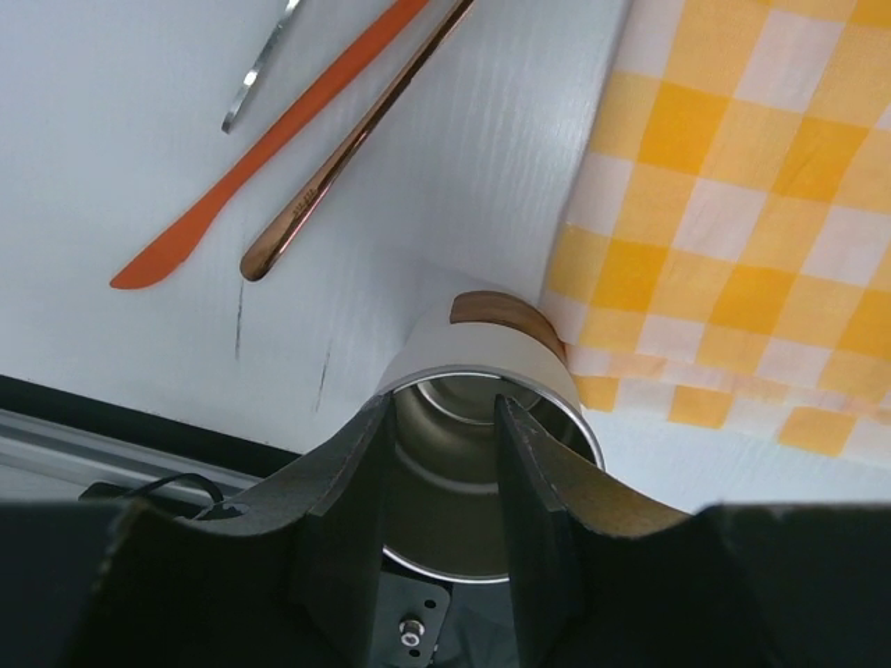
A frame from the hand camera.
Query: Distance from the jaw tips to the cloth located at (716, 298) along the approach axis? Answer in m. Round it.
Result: 0.06 m
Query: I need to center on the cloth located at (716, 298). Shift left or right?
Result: Right
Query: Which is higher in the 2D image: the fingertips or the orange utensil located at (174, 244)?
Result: The orange utensil located at (174, 244)
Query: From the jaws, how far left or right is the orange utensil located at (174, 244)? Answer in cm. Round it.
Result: Left: 11 cm
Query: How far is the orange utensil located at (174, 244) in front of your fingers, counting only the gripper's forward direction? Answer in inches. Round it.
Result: 4 in
